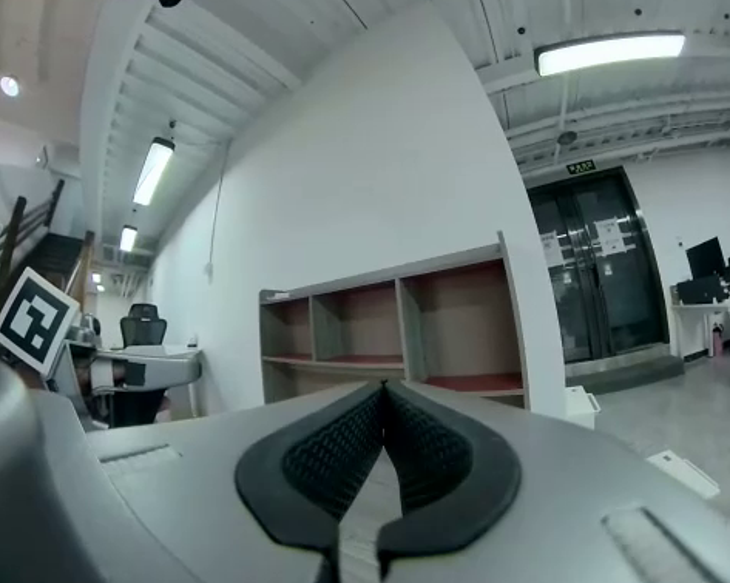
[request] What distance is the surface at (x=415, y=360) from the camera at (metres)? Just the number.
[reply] 0.55
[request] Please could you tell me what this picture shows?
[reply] It shows a wide-angle view over a gripper's dark fingertips into a white-walled indoor workspace, with an open shelving unit straight ahead.
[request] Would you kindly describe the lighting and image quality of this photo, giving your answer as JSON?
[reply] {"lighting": "indoor, from bright ceiling lights", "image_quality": "slightly soft, with wide-angle distortion"}
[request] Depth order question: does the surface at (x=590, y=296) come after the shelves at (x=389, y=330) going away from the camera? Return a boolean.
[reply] True
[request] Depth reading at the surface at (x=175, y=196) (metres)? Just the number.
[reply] 2.41
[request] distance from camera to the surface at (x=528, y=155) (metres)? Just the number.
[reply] 2.10
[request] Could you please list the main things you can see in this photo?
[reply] In view are a gripper, a shelving unit, a desk with an office chair, a black-and-white square marker, a staircase, dark double doors, a monitor and ceiling lights.
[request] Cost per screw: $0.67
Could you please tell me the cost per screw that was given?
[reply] The cost given is $0.67 per screw.
